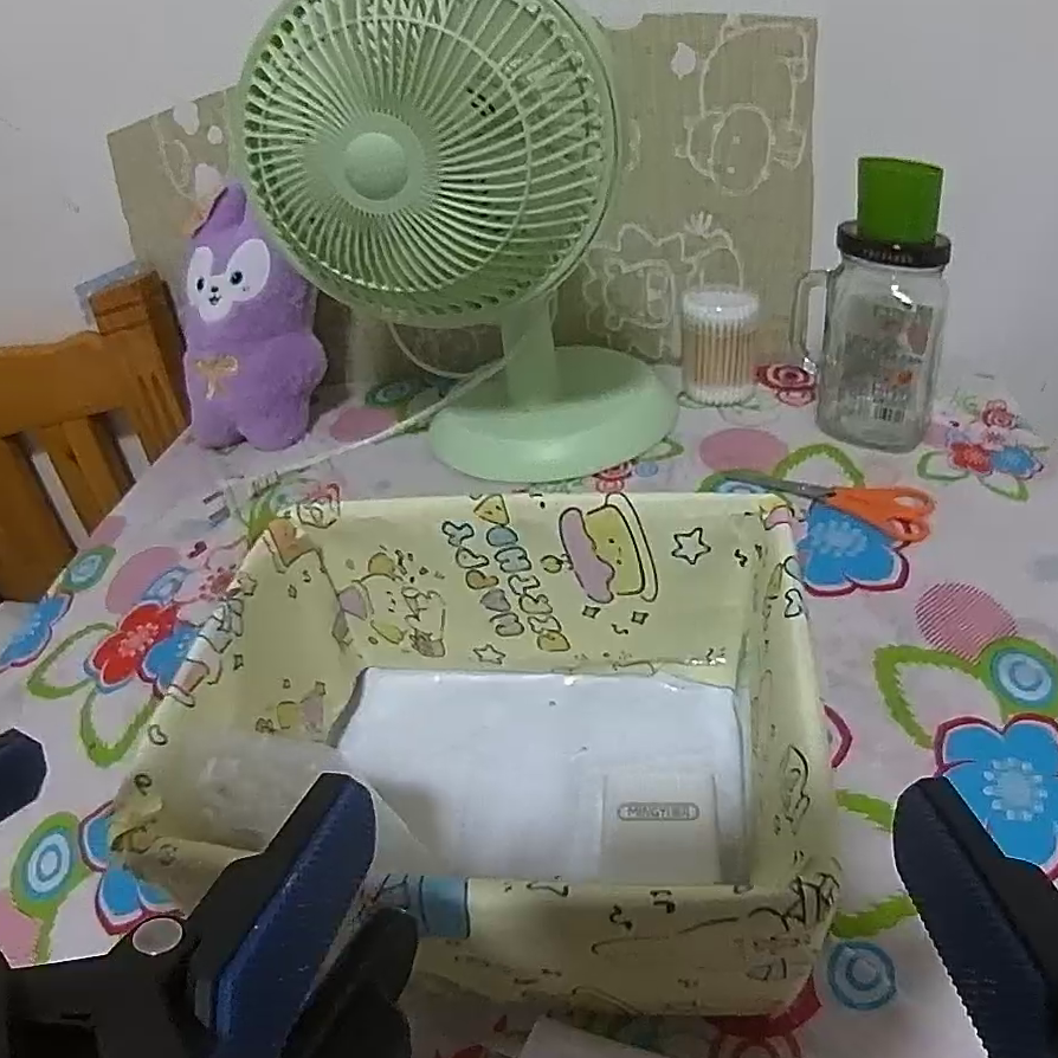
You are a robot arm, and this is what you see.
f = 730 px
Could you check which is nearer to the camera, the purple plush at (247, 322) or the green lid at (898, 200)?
green lid
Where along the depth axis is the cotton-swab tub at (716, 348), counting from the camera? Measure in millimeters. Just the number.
491
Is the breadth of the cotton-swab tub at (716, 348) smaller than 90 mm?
yes
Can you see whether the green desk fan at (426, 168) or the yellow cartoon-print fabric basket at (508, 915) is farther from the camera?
green desk fan
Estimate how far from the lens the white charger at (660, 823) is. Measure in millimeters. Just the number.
263
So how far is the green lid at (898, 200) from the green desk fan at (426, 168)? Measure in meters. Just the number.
0.262
